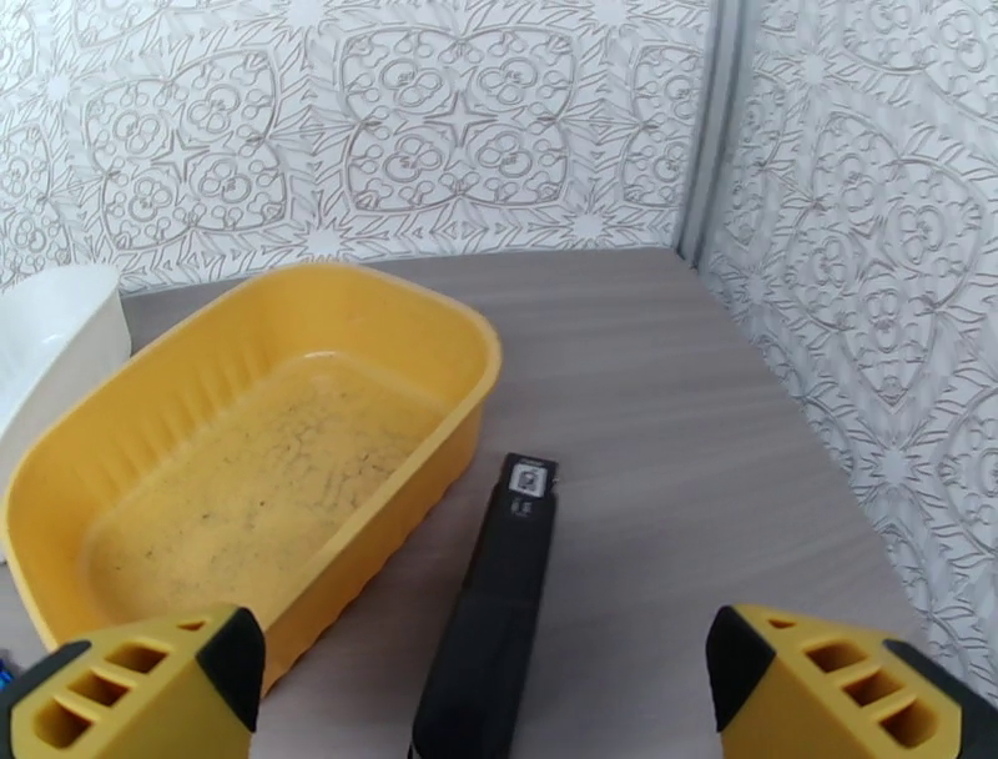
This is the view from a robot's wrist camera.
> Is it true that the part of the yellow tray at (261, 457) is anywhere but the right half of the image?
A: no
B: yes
B
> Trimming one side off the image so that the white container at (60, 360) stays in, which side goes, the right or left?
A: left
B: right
B
